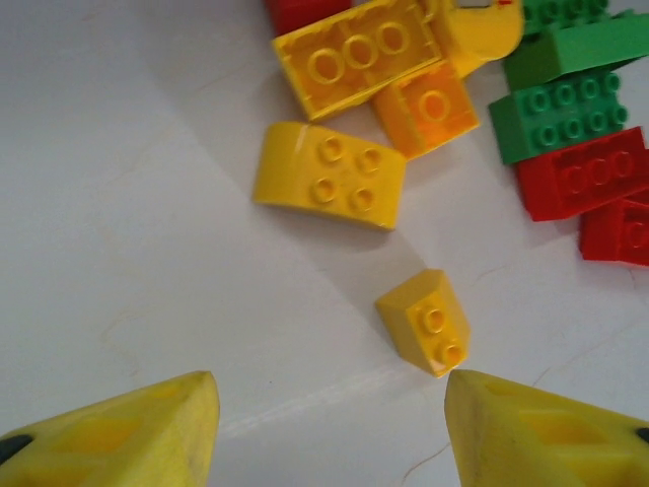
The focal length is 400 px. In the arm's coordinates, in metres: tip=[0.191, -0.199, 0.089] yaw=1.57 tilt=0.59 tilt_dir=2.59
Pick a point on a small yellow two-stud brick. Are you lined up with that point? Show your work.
Small yellow two-stud brick: at (426, 320)
Going straight down, the gripper lands at: (271, 336)
Offset right in the image ~ 0.053 m
Offset up in the image ~ 0.008 m
Image right, in the arm's axes = (cos(yaw), sin(yaw)) = (cos(1.57), sin(1.57)) = (0.001, 1.000)
Image up, in the arm's axes = (-sin(yaw), cos(yaw)) = (-1.000, 0.001)
Move = offset right * image right + offset up * image up = 0.053 * (0.001, 1.000) + 0.008 * (-1.000, 0.001) = (-0.008, 0.053) m
New position = tip + move = (0.191, -0.199) + (-0.008, 0.053) = (0.183, -0.146) m
Length of the move = sqrt((-0.008)**2 + 0.053**2) = 0.054 m
Lined up (within 0.02 m)? 0.054 >= 0.02, so no
